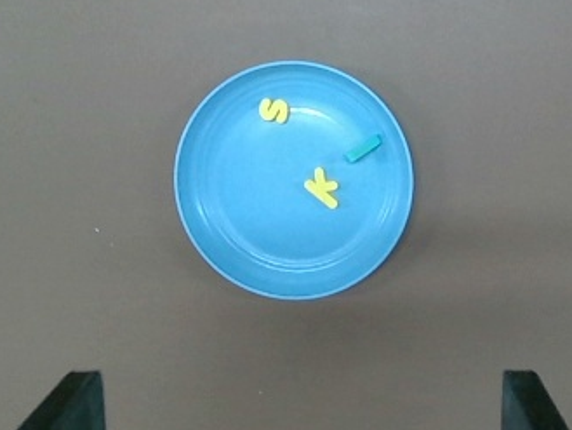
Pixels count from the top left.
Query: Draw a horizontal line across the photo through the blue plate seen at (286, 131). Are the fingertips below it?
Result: Yes
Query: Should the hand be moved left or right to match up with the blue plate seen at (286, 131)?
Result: Left
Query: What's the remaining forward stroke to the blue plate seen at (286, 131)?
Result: 410 millimeters
